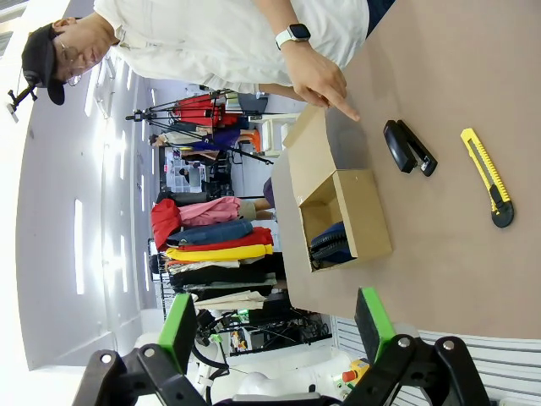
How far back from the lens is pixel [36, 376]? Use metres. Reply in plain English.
Pixel [36, 376] has a depth from the camera of 1.43 metres.
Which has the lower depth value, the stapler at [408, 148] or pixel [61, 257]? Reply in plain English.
Of the stapler at [408, 148] and pixel [61, 257], nearest the camera position is the stapler at [408, 148].
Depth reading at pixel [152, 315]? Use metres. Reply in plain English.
The depth at pixel [152, 315] is 6.26 metres.
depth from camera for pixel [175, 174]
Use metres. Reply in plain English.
The camera is separated from pixel [175, 174] by 6.59 metres.
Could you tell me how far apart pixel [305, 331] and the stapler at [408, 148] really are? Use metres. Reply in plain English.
Pixel [305, 331] and the stapler at [408, 148] sit about 3.00 metres from each other.
